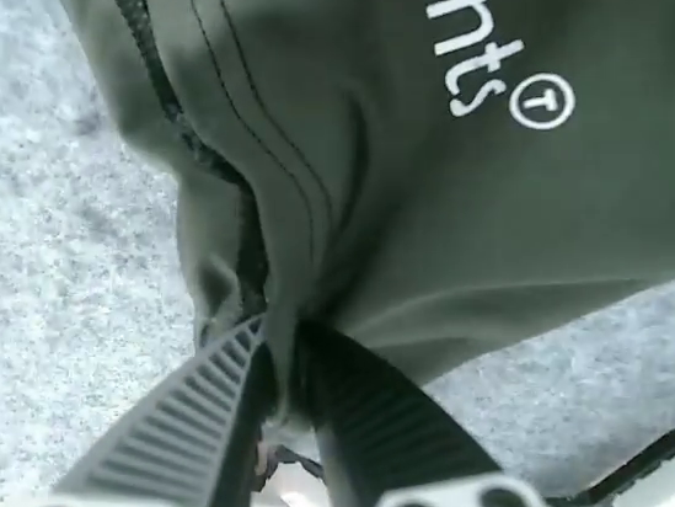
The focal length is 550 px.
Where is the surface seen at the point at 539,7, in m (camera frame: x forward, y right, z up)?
(0.127, 0.046, 0.056)

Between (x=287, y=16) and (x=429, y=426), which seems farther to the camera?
(x=287, y=16)

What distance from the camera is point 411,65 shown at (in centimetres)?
13.3

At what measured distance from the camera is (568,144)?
0.470ft

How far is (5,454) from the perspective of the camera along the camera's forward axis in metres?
0.239

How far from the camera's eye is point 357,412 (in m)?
0.099

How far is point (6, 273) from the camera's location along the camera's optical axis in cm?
18.0

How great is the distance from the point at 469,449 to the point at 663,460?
202mm

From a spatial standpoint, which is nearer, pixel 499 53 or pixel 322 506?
pixel 499 53

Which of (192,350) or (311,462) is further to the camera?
(311,462)

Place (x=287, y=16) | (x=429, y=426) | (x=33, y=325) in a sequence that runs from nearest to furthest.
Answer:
(x=429, y=426)
(x=287, y=16)
(x=33, y=325)

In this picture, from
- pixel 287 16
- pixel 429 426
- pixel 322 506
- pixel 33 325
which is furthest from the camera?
pixel 322 506

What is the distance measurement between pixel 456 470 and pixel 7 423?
0.211 m

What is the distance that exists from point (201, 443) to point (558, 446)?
0.647 feet

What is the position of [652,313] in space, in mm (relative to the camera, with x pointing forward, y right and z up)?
(193, 107, -20)

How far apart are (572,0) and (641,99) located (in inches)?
1.25

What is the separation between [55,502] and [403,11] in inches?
4.54

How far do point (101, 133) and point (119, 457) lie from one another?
100 mm

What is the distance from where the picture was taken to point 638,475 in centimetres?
25.1

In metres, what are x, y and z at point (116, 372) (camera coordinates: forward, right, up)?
(0.206, -0.082, -0.044)

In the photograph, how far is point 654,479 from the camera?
24.5 centimetres

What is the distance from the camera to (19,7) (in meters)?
0.135

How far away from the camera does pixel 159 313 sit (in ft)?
0.624
